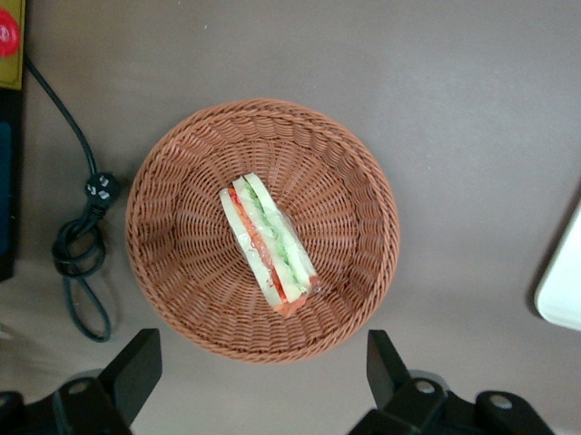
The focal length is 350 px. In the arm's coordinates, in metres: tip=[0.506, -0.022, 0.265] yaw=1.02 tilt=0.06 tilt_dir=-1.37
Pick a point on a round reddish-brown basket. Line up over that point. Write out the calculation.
Round reddish-brown basket: at (181, 180)
Spot straight below the gripper: (287, 238)
Error right in the image ≈ -0.125 m
Error up in the image ≈ 0.050 m
Image right, in the arm's axes = (cos(yaw), sin(yaw)) = (cos(1.02), sin(1.02)) = (0.523, 0.852)
Image up, in the arm's axes = (-sin(yaw), cos(yaw)) = (-0.852, 0.523)
Move = error right × image right + error up × image up = -0.125 × (0.523, 0.852) + 0.050 × (-0.852, 0.523) = (-0.108, -0.080) m
New position = tip + move = (0.506, -0.022) + (-0.108, -0.080) = (0.398, -0.102) m
Length of the move = √((-0.108)² + (-0.080)²) = 0.134 m
Lined up before the move (within 0.02 m)? 0.134 ≥ 0.02, so no
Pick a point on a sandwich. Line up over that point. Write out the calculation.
Sandwich: at (268, 245)
Spot straight below the gripper: (287, 238)
Error right in the image ≈ -0.018 m
Error up in the image ≈ -0.005 m
Image right, in the arm's axes = (cos(yaw), sin(yaw)) = (cos(1.02), sin(1.02)) = (0.523, 0.852)
Image up, in the arm's axes = (-sin(yaw), cos(yaw)) = (-0.852, 0.523)
Move = error right × image right + error up × image up = -0.018 × (0.523, 0.852) + (-0.005) × (-0.852, 0.523) = (-0.005, -0.018) m
New position = tip + move = (0.506, -0.022) + (-0.005, -0.018) = (0.501, -0.040) m
Length of the move = √((-0.005)² + (-0.018)²) = 0.019 m
Lined up before the move (within 0.02 m)? 0.019 < 0.02, so yes
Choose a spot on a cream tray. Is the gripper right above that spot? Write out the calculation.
Cream tray: at (563, 286)
Spot straight below the gripper: (287, 238)
Error right in the image ≈ 0.332 m
Error up in the image ≈ -0.084 m
Image right, in the arm's axes = (cos(yaw), sin(yaw)) = (cos(1.02), sin(1.02)) = (0.523, 0.852)
Image up, in the arm's axes = (-sin(yaw), cos(yaw)) = (-0.852, 0.523)
Move = error right × image right + error up × image up = 0.332 × (0.523, 0.852) + (-0.084) × (-0.852, 0.523) = (0.245, 0.239) m
New position = tip + move = (0.506, -0.022) + (0.245, 0.239) = (0.751, 0.217) m
Length of the move = √(0.245² + 0.239²) = 0.342 m
Lined up (within 0.02 m)? 0.342 ≥ 0.02, so no
